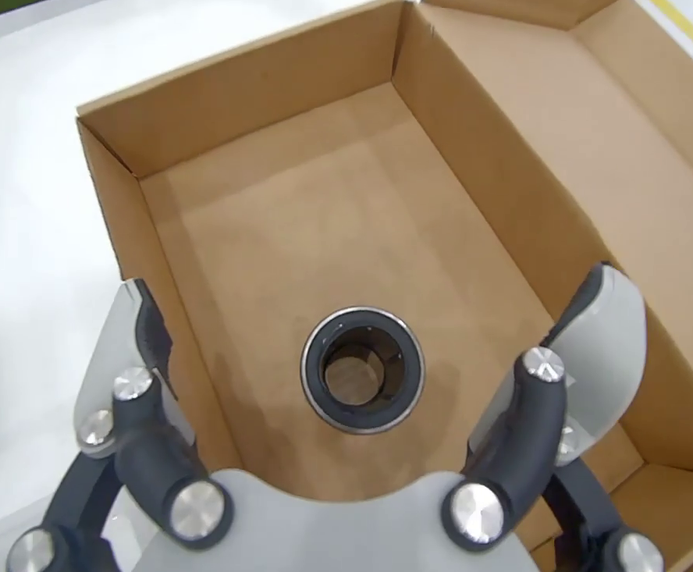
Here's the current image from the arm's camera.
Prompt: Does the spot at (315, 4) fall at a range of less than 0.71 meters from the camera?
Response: Yes

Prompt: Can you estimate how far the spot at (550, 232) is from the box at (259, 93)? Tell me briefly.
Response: It's about 0.198 meters.

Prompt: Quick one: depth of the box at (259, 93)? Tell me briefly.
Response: I'd say 0.233 meters.

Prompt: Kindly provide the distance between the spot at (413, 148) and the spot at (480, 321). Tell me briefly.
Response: 0.129 meters or so.

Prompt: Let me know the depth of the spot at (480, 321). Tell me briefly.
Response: Estimated at 0.228 meters.

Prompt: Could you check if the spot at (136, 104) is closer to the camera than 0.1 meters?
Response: No

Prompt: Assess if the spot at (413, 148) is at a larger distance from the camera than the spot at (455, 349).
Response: Yes

